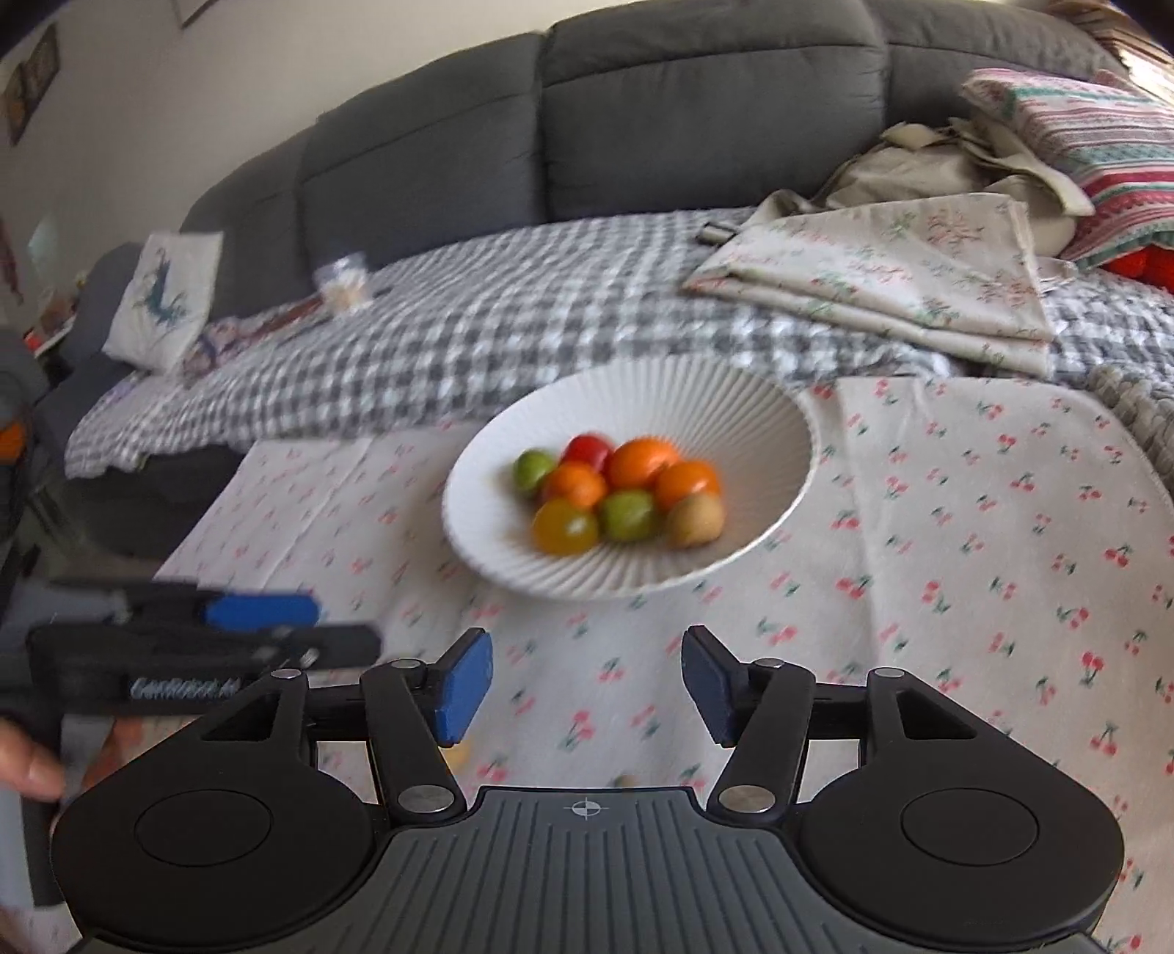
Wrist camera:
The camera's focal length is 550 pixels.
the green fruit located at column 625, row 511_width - 2.8 cm.
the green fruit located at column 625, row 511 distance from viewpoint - 27.8 cm.
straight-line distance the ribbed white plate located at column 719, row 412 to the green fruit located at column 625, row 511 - 11.1 cm.
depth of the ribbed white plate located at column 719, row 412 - 34.1 cm.
